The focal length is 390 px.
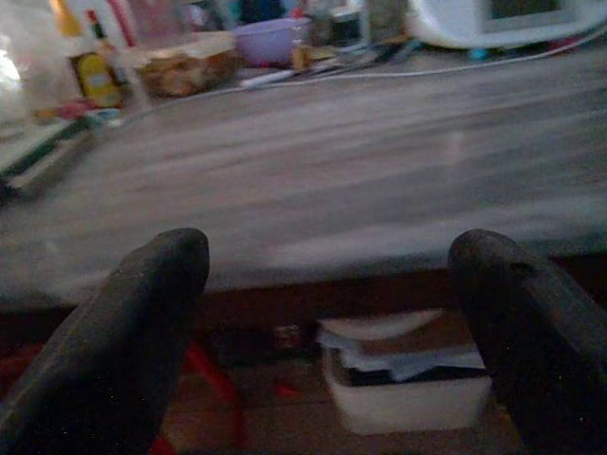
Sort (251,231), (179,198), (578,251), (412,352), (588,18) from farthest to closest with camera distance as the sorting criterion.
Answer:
(412,352) > (588,18) > (179,198) > (251,231) > (578,251)

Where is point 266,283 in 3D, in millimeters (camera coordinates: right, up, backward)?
(-24, -33, -221)

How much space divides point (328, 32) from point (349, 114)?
36.2cm

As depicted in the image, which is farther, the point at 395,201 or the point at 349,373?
the point at 349,373

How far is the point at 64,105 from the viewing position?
48.3cm

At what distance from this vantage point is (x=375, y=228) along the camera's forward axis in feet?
0.763

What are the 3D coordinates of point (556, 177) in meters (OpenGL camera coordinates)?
(0.158, 0.031, -0.248)

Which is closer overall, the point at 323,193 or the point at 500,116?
the point at 323,193

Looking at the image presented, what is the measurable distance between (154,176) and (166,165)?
21 mm

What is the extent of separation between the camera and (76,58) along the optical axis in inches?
20.31

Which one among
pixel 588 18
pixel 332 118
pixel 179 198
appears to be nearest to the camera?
pixel 179 198

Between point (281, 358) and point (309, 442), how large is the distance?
0.658 feet

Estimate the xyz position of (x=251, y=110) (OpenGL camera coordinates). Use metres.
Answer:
(-0.067, 0.135, -0.455)

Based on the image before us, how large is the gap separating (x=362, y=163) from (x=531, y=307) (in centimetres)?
24.2

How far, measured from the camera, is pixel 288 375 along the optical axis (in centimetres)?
92.1

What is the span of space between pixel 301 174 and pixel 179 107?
0.950 feet

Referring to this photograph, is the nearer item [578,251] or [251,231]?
[578,251]

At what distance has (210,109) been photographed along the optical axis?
484mm

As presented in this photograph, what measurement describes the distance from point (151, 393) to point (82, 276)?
0.201 metres

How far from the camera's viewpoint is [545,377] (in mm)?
65

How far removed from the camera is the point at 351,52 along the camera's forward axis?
589mm

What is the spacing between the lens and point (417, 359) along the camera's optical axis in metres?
0.646

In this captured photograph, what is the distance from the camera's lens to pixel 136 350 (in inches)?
2.52
